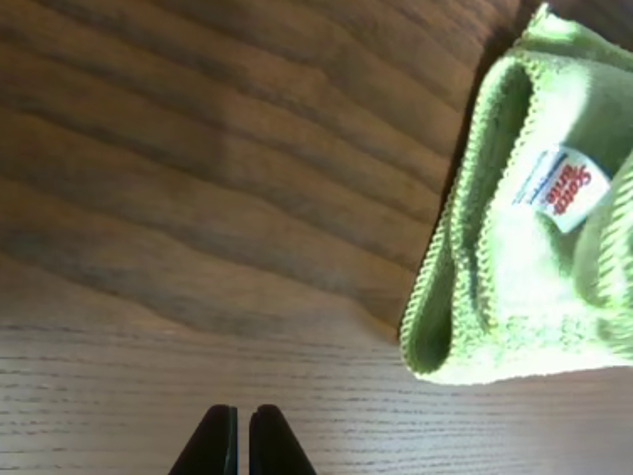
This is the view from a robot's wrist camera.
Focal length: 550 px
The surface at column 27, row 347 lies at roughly 4.5 inches from the camera.
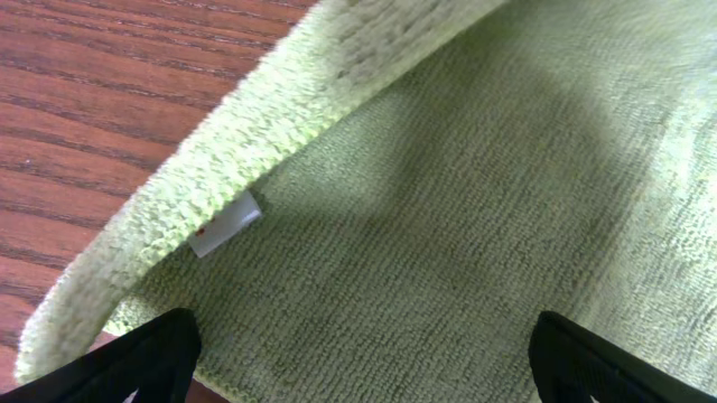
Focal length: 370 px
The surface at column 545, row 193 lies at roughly 4.3 inches from the camera.
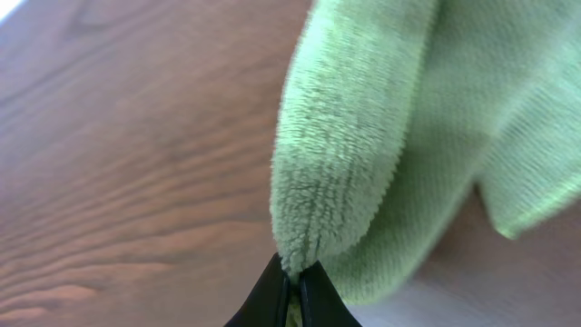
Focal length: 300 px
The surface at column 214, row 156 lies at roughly 7.7 inches from the camera.
